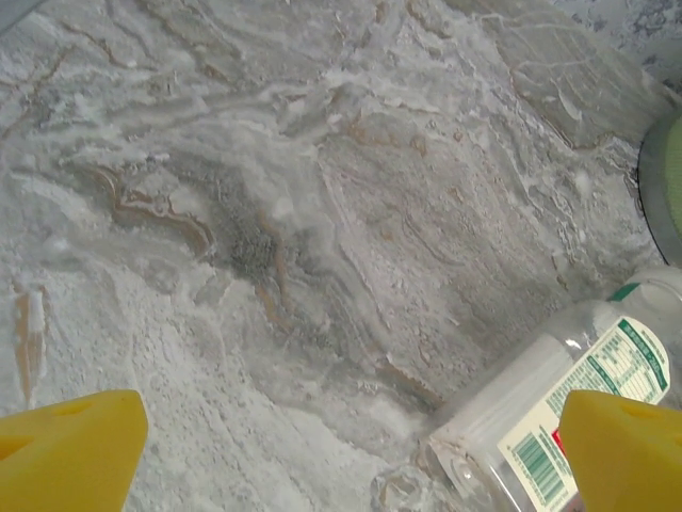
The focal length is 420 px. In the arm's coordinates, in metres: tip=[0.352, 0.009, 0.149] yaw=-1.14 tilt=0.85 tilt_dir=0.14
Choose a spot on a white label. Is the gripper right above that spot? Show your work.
White label: pixel (626, 365)
Going straight down, the gripper lands at: (272, 412)
Offset right in the image ≈ 0.164 m
Offset up in the image ≈ 0.021 m
Image right, in the arm's axes = (cos(yaw), sin(yaw)) = (cos(-1.14), sin(-1.14)) = (0.418, -0.909)
Image up, in the arm's axes = (-sin(yaw), cos(yaw)) = (0.909, 0.418)
Move = offset right × image right + offset up × image up = 0.164 × (0.418, -0.909) + 0.021 × (0.909, 0.418) = (0.088, -0.140) m
New position = tip + move = (0.352, 0.009) + (0.088, -0.140) = (0.440, -0.131) m
Distance to move = √(0.088² + (-0.140)²) = 0.165 m
Lined up (within 0.02 m)? 0.165 ≥ 0.02, so no
